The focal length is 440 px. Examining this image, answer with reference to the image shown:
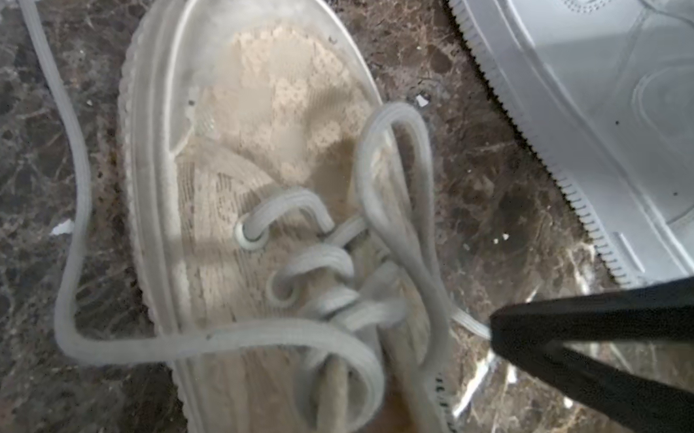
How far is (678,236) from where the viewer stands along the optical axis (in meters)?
0.257

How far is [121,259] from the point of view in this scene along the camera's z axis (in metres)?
0.140

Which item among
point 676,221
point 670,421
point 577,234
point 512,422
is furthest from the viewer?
point 577,234

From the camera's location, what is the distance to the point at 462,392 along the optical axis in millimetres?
209

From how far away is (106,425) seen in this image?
12.7cm

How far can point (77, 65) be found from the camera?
145 mm

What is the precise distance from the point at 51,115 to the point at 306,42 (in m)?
0.090

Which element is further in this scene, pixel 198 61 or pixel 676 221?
pixel 676 221

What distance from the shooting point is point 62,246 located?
0.427 feet

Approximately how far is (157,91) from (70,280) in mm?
66

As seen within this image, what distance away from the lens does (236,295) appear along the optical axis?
0.355ft

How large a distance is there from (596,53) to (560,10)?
2.7 cm

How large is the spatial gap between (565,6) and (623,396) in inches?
7.42

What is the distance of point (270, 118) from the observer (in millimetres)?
133

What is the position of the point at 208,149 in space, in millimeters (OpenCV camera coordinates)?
(-39, -18, 118)

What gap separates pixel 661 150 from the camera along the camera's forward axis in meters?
0.242

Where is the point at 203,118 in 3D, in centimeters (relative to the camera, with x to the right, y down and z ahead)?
(-4.2, -2.6, 12.0)

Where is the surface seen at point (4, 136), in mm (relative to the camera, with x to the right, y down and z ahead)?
(-112, -25, 127)

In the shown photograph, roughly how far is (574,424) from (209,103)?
23.1cm

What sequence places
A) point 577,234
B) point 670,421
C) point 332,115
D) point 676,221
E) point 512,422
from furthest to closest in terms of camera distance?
point 577,234 > point 676,221 > point 512,422 > point 332,115 > point 670,421

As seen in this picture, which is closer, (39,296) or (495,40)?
(39,296)

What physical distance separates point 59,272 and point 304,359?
0.308 feet

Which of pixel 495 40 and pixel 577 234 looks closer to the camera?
pixel 495 40
